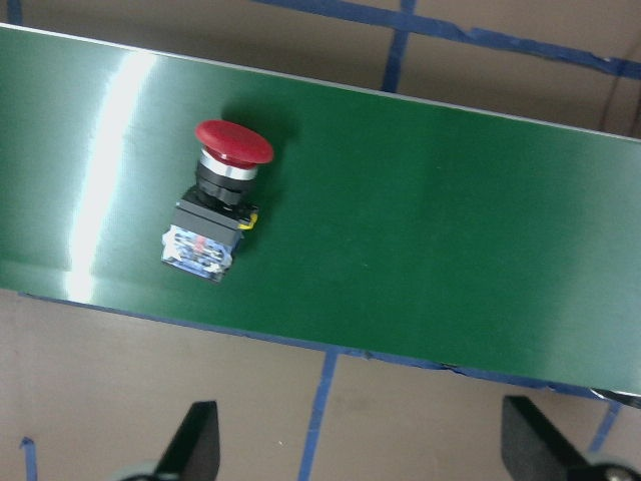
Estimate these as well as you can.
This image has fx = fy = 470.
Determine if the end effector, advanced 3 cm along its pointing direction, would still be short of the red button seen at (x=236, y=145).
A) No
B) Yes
B) Yes
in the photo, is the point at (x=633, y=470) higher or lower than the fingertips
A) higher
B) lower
B) lower
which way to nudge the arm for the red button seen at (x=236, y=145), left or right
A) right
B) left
B) left
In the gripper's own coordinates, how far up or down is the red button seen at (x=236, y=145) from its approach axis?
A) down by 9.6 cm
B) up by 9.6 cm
B) up by 9.6 cm
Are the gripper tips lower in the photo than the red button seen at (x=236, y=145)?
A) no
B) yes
B) yes
